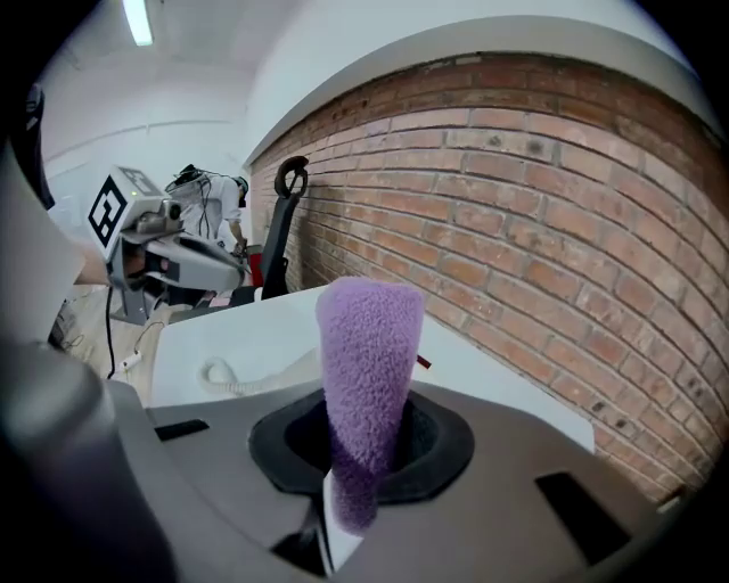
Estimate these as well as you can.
> Order point (390, 214) and point (390, 380) by distance to the camera: which is closest?
A) point (390, 380) B) point (390, 214)
A
> Order the cloth near (367, 377) and point (449, 157) by distance to the camera: which is closest?
A) the cloth near (367, 377) B) point (449, 157)
A
> Order point (404, 321) and point (317, 147) by distance to the camera: which is closest?
A) point (317, 147) B) point (404, 321)
B
> Order point (476, 235) and point (385, 338) by distance to the camera: which is closest?
A) point (385, 338) B) point (476, 235)
A
